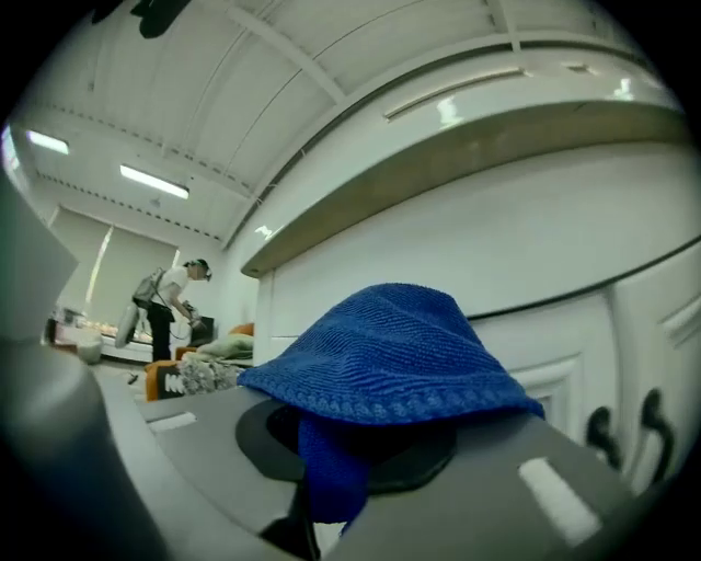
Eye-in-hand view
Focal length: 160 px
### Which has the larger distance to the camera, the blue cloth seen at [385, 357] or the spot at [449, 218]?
The spot at [449, 218].

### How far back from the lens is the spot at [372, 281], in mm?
116 millimetres.

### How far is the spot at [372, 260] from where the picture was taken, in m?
0.120 metres.

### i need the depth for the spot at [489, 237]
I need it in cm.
7.5 centimetres.

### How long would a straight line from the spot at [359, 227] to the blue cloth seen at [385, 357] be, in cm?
10.4 centimetres.

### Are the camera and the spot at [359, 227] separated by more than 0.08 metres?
Yes.

